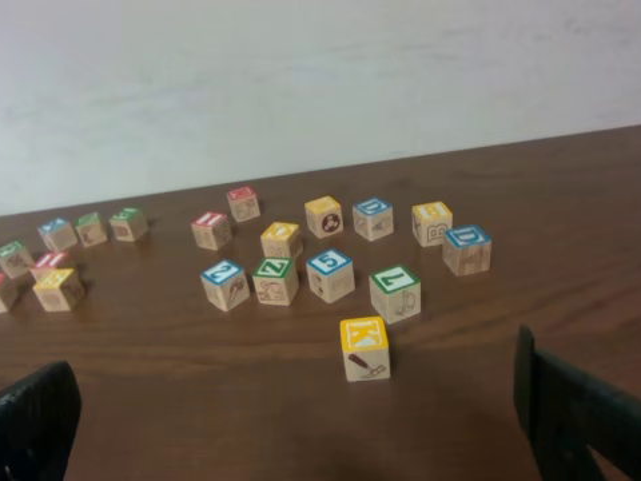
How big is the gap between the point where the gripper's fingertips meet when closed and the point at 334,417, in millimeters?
204

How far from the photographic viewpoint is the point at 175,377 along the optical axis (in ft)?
1.066

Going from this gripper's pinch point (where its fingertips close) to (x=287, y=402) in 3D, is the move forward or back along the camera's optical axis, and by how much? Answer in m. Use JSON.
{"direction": "forward", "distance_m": 0.200}

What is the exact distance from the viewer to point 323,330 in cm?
34.9

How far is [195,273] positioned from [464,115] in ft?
1.350

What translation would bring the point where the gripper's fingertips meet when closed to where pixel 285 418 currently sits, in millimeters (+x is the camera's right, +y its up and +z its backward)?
(-16, -83, -190)

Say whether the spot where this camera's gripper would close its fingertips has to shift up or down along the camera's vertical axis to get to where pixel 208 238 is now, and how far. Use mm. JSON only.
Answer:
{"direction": "up", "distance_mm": 37}

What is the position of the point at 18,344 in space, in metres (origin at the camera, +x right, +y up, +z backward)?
(-0.280, -0.096, -0.379)

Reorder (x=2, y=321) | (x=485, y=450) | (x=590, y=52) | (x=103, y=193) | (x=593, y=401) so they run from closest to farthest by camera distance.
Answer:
(x=593, y=401), (x=485, y=450), (x=2, y=321), (x=590, y=52), (x=103, y=193)

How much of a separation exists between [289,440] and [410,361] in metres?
0.101

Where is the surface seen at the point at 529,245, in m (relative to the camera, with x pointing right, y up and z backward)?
(0.191, -0.004, -0.413)

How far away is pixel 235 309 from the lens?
1.262ft

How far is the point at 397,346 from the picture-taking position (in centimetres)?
32.7

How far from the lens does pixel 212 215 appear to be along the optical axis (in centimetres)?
47.6

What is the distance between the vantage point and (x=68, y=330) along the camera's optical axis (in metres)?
0.387

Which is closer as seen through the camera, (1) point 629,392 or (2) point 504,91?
(1) point 629,392

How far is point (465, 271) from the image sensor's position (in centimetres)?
38.5

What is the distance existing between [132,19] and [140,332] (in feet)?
1.270

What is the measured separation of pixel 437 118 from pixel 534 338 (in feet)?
1.199

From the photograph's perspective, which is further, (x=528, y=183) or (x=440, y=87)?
(x=440, y=87)

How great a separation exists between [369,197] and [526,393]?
1.469 feet

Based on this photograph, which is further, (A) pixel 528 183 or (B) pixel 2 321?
(A) pixel 528 183

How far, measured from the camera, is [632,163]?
0.520 metres

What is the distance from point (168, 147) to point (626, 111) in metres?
0.626

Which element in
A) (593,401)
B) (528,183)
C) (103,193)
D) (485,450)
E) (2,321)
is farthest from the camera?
(103,193)

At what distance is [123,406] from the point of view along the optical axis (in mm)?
306

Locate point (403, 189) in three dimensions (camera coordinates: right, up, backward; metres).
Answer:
(0.101, 0.063, -0.540)
